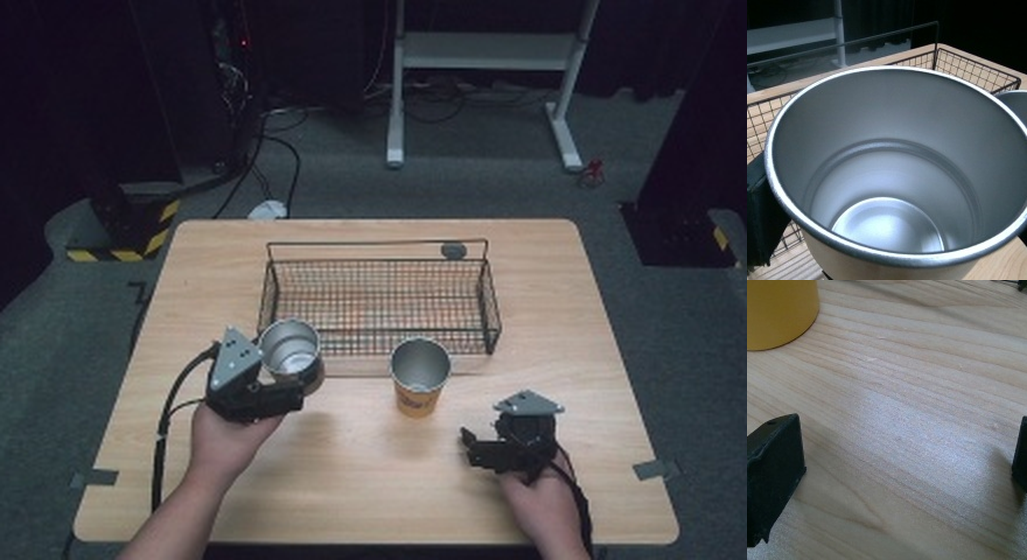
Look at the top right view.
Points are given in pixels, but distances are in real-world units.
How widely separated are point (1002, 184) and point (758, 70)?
7.216 feet

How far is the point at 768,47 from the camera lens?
1638mm

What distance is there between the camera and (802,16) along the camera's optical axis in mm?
1932

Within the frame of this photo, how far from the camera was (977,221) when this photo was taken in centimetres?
8.9

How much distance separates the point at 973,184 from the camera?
93 millimetres

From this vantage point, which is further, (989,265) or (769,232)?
(989,265)

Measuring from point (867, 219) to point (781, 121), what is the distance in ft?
0.224

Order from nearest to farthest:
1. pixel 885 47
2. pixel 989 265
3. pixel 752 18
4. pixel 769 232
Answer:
pixel 769 232 < pixel 989 265 < pixel 752 18 < pixel 885 47

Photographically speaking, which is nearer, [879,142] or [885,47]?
[879,142]

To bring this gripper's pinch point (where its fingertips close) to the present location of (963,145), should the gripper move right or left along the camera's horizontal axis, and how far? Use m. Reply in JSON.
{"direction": "right", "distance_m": 0.027}

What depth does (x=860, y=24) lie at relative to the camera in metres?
2.323

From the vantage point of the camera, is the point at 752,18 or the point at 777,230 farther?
the point at 752,18

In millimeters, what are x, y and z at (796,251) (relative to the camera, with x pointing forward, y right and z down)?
(224, -83, 102)

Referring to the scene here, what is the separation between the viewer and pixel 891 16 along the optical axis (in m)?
2.409

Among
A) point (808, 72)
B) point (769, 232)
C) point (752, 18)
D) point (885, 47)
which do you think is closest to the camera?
point (769, 232)

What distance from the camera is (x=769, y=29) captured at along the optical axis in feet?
5.195

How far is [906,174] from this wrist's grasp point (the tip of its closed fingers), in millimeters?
12

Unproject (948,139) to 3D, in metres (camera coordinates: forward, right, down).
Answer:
(0.098, 0.023, 0.000)

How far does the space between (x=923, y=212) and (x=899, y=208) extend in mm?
12

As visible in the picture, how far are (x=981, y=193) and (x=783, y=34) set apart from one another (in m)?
1.877

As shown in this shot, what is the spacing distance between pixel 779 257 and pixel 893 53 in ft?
7.751

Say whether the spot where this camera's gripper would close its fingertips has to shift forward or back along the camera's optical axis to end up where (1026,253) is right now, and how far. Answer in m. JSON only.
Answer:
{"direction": "forward", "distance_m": 0.126}

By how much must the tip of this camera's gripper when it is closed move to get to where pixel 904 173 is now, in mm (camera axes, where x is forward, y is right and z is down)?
(3, 7, 8)

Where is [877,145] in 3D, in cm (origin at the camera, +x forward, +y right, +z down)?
(10.6, -0.4, 0.2)

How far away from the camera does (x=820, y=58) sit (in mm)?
2148

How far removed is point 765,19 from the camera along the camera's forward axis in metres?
1.743

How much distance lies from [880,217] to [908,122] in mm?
49
